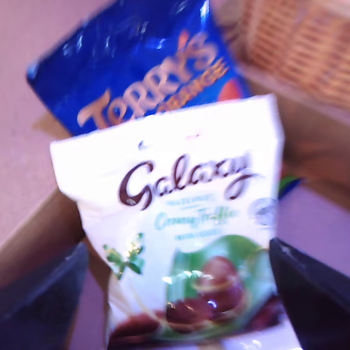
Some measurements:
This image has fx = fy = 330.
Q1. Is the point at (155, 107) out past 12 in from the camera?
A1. No.

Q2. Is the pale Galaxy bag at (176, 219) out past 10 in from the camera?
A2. No.

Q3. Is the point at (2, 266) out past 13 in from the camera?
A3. No.

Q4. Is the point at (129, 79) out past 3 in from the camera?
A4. Yes.

